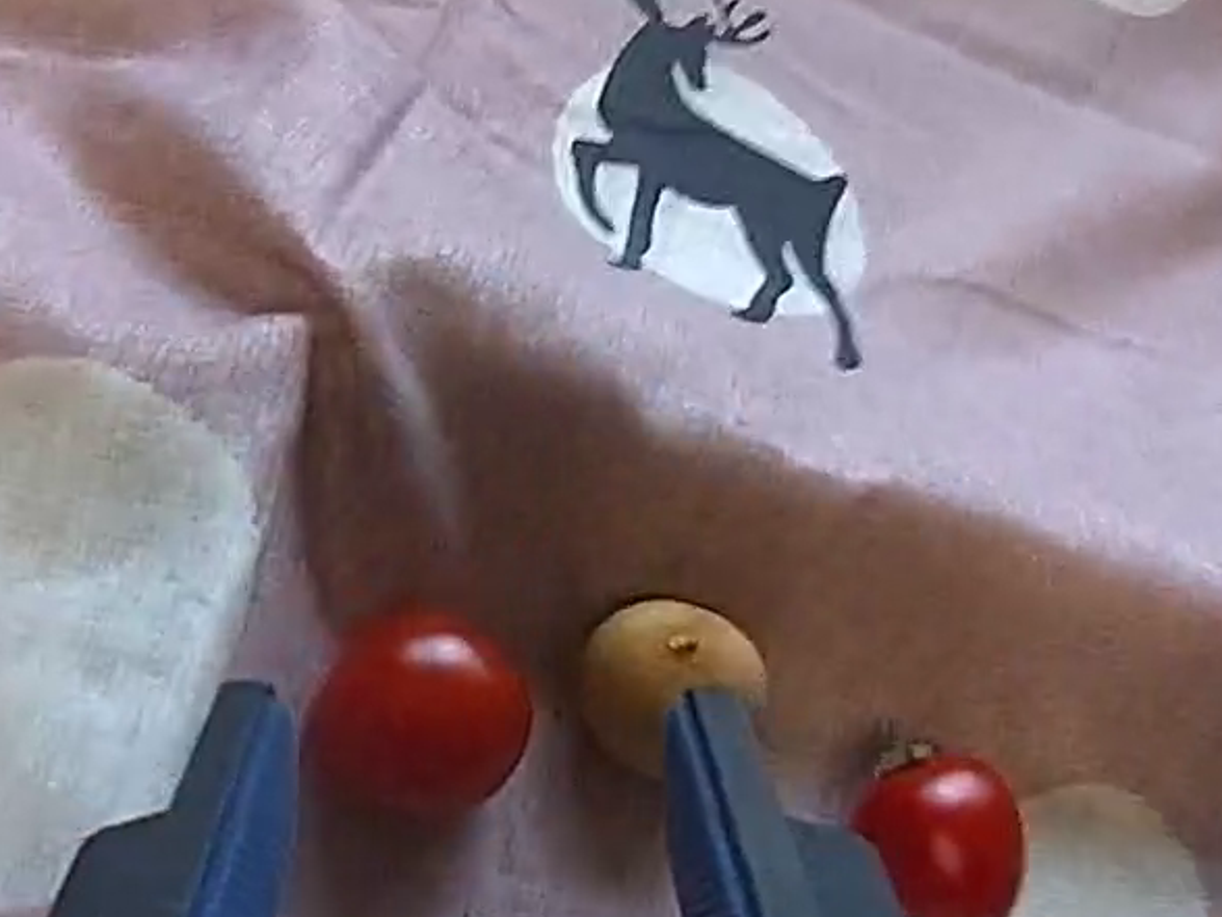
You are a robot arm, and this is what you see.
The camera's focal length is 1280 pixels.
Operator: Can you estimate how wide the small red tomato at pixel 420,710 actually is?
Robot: 2.7 cm
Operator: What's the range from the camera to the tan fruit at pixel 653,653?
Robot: The camera is 16.9 cm from the tan fruit at pixel 653,653.
